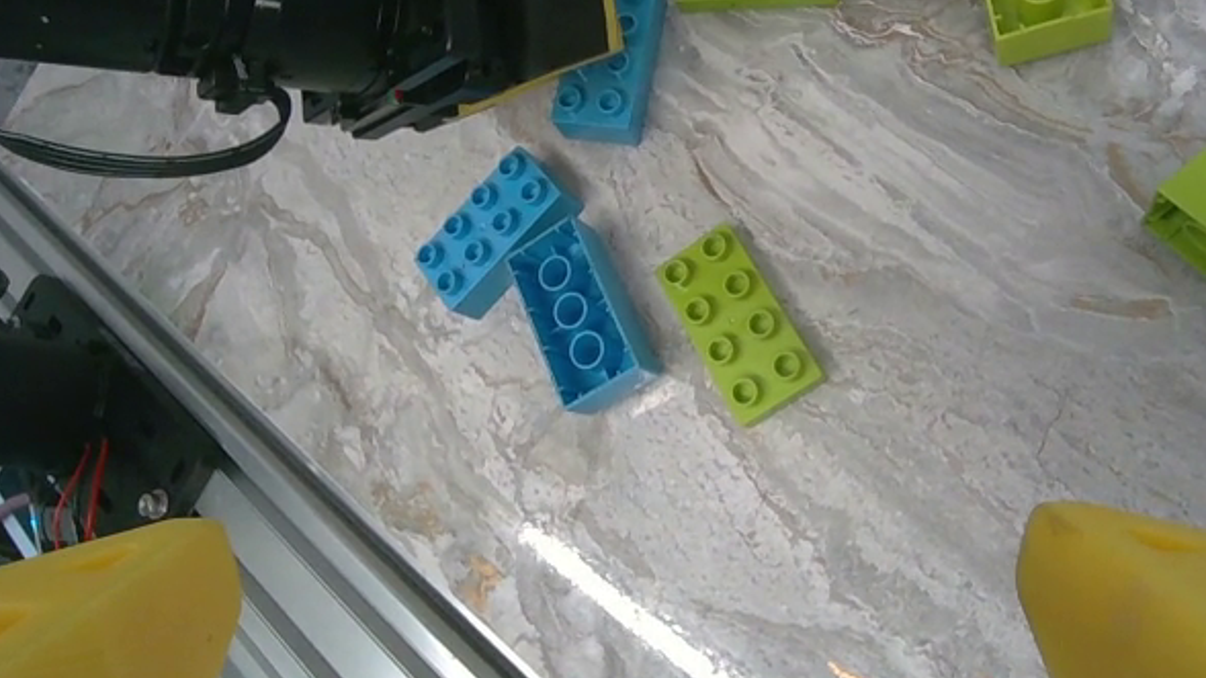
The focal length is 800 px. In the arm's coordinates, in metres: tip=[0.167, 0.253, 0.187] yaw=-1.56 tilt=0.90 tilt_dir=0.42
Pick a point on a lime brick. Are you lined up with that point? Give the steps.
Lime brick: pixel (750, 347)
Going straight down, the gripper lands at: (885, 544)
Error right in the picture ~ -0.033 m
Error up in the picture ~ 0.061 m
Picture right, in the arm's axes = (cos(yaw), sin(yaw)) = (cos(-1.56), sin(-1.56)) = (0.011, -1.000)
Picture up, in the arm's axes = (-sin(yaw), cos(yaw)) = (1.000, 0.011)
Move = error right * picture right + error up * picture up = -0.033 * (0.011, -1.000) + 0.061 * (1.000, 0.011) = (0.061, 0.034) m
Goal = tip + move = (0.167, 0.253) + (0.061, 0.034) = (0.228, 0.287) m
Length of the move = sqrt(0.061**2 + 0.034**2) = 0.070 m
Lined up (within 0.02 m)? 0.070 >= 0.02, so no
